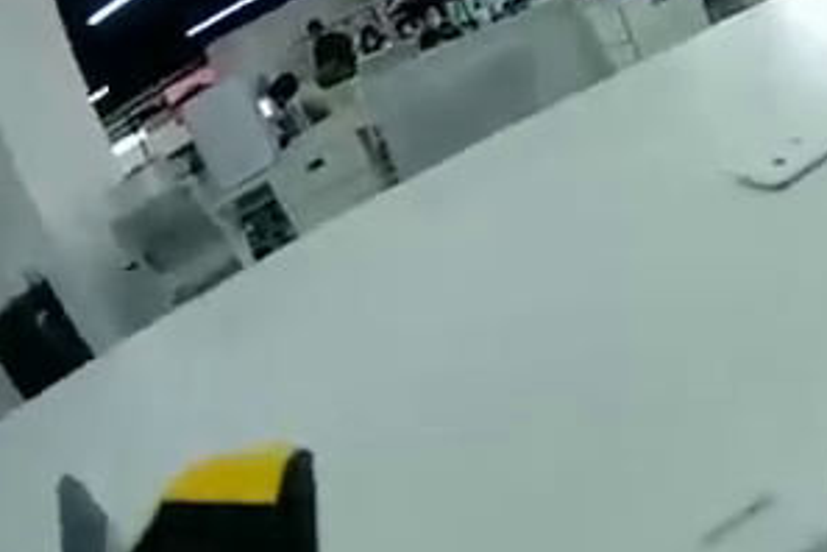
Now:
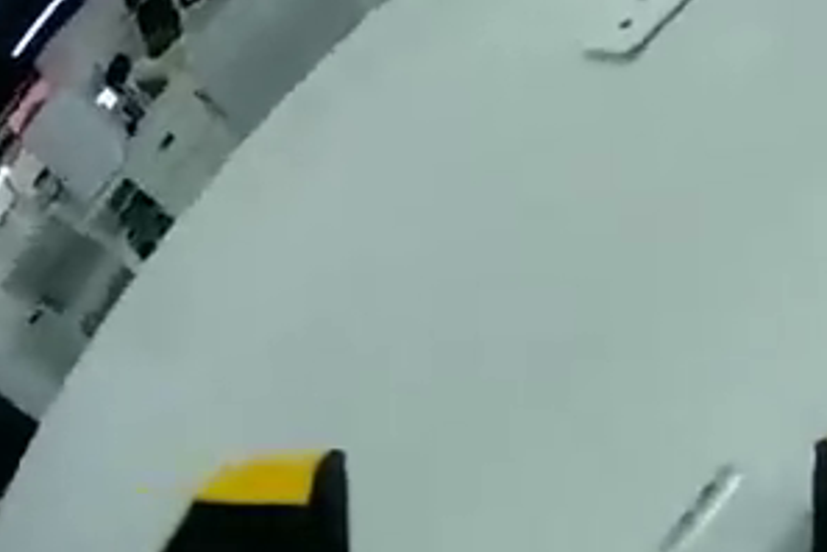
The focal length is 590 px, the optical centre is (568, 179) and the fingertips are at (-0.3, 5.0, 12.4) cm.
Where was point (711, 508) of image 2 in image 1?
[745, 526]
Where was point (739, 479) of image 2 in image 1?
[775, 506]
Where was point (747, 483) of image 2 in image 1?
[783, 510]
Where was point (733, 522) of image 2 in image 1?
[763, 540]
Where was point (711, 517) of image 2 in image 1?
[743, 533]
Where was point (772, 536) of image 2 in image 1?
[802, 549]
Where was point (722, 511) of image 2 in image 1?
[754, 530]
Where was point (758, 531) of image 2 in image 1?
[788, 546]
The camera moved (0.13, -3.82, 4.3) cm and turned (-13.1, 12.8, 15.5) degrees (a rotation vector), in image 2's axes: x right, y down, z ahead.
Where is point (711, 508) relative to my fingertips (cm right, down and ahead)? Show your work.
Match in image 1: (745, 526)
Lens distortion: large, but it has little effect on this depth
With the camera's turn undone = (745, 526) rotated by (13.1, -12.8, -15.5) degrees = (657, 319)
Disparity in y = 319 - 508 = -189 px
Pixels from centre = 319 - 179 = 140 px
Depth = (focal length * move down - pixels from centre * move ahead) / disparity = (590 * (-3.82) - 140 * 4.3) / (-189) = (-2253.8 - 602) / (-189) = -2855.8 / (-189) = 15.1 cm
Right of the camera ~ 4.2 cm
Down from the camera ~ 9.7 cm
Offset = (right, down, depth) - fingertips = (4.2, 9.7, 15.1) - (-0.3, 5.0, 12.4) = (4.5, 4.7, 2.7) cm
Would closing now pinch that exact spot? no
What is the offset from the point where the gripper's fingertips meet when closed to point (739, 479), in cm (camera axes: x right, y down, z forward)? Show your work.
Match in image 1: (775, 506)
Lens distortion: large, but it has little effect on this depth
With the camera's turn undone = (775, 506) rotated by (13.1, -12.8, -15.5) degrees = (677, 295)
Disparity in y = 295 - 479 = -184 px
Pixels from centre = 295 - 179 = 116 px
Depth = (focal length * move down - pixels from centre * move ahead) / disparity = (590 * (-3.82) - 116 * 4.3) / (-184) = (-2253.8 - 498.8) / (-184) = -2752.6 / (-184) = 15.0 cm
Right of the camera ~ 4.9 cm
Down from the camera ~ 8.8 cm
Offset = (right, down, depth) - fingertips = (4.9, 8.8, 15.0) - (-0.3, 5.0, 12.4) = (5.2, 3.8, 2.6) cm
Would closing now pinch that exact spot? no
